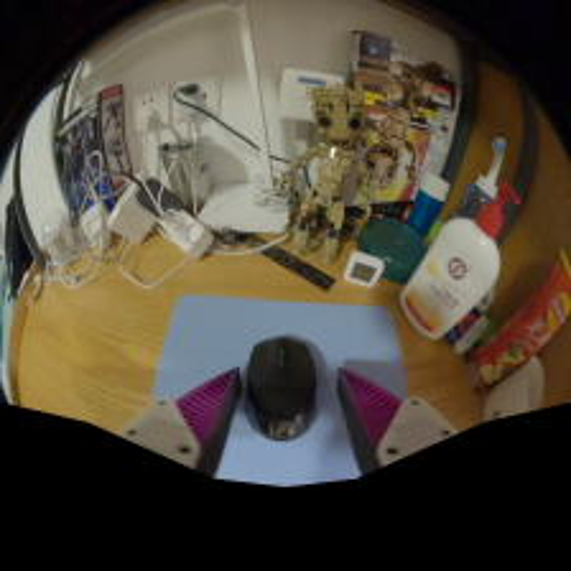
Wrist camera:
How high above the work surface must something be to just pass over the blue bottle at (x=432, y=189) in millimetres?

It reaches 125 mm.

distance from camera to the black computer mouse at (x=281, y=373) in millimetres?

Around 173 mm.

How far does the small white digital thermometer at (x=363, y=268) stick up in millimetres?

Its top is 41 mm up.

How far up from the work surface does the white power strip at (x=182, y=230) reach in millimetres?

Its top is 41 mm up.

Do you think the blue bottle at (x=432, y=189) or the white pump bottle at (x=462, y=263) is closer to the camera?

The white pump bottle, it seems.

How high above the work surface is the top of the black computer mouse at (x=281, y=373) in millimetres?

Its top is 38 mm up.

